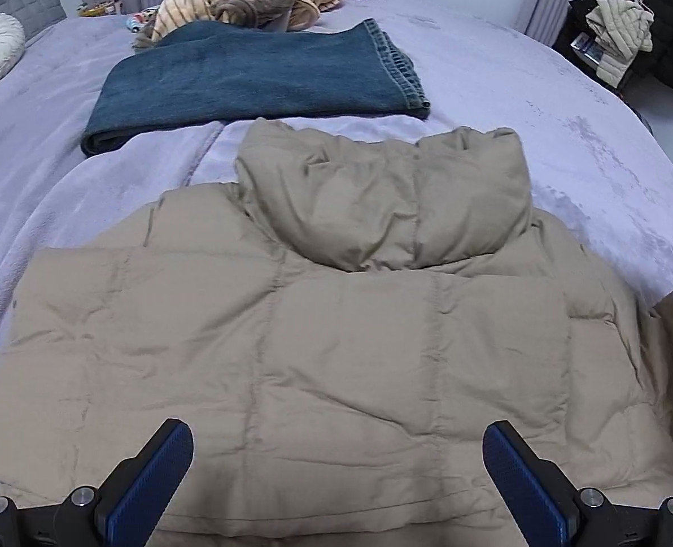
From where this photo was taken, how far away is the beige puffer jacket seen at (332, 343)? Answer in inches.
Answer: around 7.5 inches
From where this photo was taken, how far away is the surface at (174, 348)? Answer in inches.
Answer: around 7.0 inches
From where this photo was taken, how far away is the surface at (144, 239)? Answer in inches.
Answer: around 8.7 inches
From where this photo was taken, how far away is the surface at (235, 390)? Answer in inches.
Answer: around 6.7 inches
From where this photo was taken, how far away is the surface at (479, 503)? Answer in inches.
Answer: around 5.9 inches
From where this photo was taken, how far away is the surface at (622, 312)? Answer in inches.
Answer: around 8.6 inches
